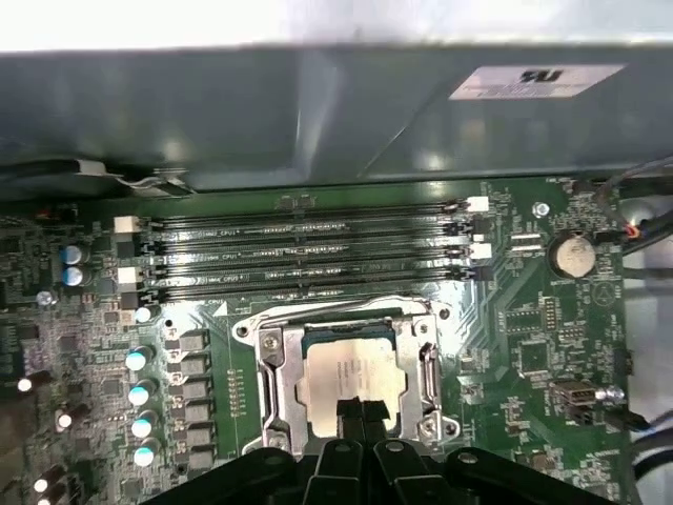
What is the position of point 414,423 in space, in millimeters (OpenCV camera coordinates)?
(36, 77, 192)

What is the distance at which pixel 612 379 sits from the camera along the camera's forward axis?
21.1 cm

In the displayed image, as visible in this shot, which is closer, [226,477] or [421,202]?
[226,477]

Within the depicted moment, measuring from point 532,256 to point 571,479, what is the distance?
0.116 m

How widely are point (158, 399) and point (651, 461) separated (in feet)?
0.839

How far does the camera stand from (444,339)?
0.658 ft

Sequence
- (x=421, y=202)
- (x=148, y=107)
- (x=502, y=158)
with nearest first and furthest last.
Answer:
(x=148, y=107) → (x=502, y=158) → (x=421, y=202)

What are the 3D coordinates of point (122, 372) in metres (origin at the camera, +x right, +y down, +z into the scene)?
(-0.096, 0.052, 0.184)

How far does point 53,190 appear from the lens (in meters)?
0.162

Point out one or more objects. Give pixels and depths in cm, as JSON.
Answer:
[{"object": "cpu", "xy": [342, 372], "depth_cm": 18.7}]

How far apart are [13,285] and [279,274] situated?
0.378ft

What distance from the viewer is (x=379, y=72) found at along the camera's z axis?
3.04 inches

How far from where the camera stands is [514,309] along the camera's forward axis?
20.5 centimetres

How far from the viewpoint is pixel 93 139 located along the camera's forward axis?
11.6 cm

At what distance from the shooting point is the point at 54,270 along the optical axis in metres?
0.181

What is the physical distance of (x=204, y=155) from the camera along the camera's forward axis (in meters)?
0.142

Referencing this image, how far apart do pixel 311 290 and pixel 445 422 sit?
0.091 meters

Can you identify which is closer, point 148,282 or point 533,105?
point 533,105
